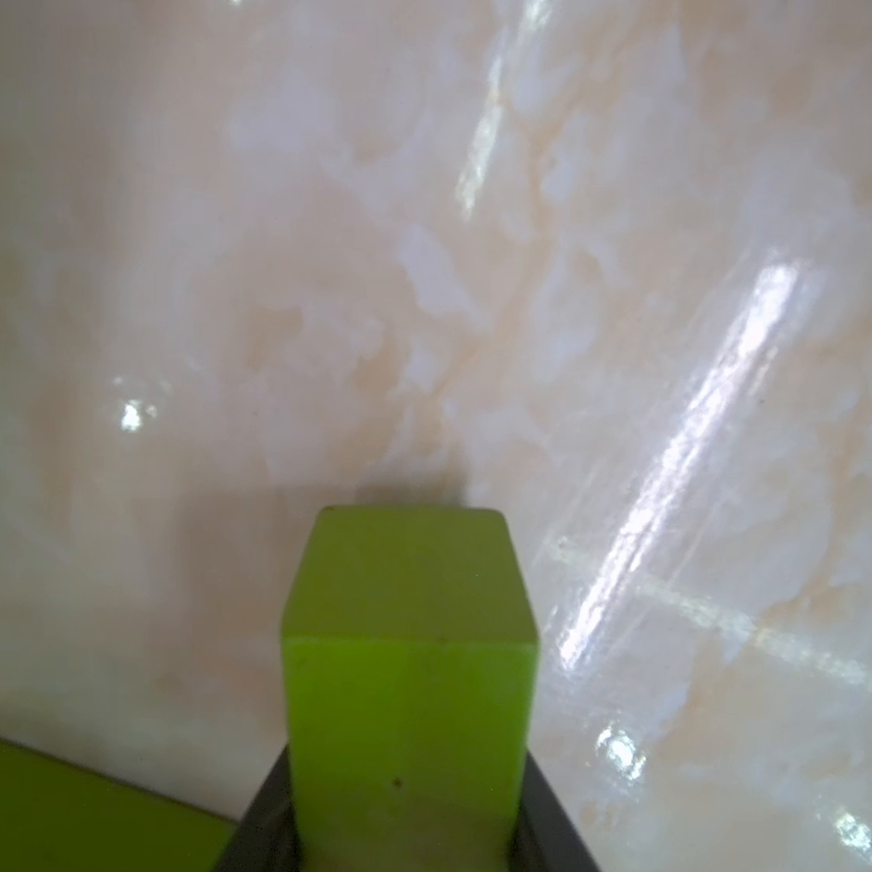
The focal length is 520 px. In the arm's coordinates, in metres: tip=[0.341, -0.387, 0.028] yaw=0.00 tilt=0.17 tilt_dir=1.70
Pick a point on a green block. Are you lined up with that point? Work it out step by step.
Green block: pixel (393, 702)
Going straight down, the gripper lands at: (406, 749)
Error right in the picture ≈ -0.001 m
Error up in the picture ≈ 0.031 m
Picture right, in the arm's axes = (cos(yaw), sin(yaw)) = (cos(0.00), sin(0.00)) = (1.000, 0.000)
Picture up, in the arm's axes = (-sin(yaw), cos(yaw)) = (0.000, 1.000)
Move = error right × picture right + error up × picture up = -0.001 × (1.000, 0.000) + 0.031 × (0.000, 1.000) = (-0.001, 0.031) m
Goal = tip + move = (0.341, -0.387) + (-0.001, 0.031) = (0.340, -0.356) m
Length of the move = √((-0.001)² + 0.031²) = 0.031 m
Lined up (within 0.02 m)? 0.031 ≥ 0.02, so no
